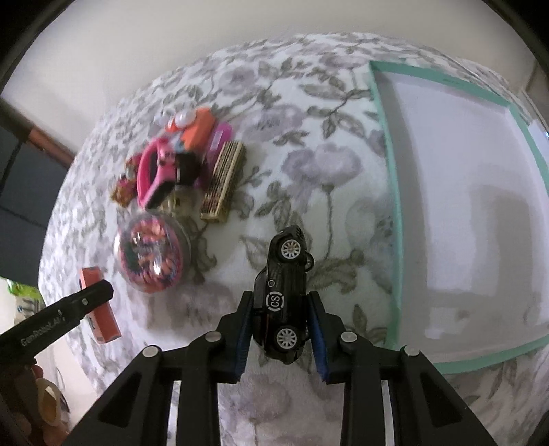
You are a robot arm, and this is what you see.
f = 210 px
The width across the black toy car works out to 1 in.
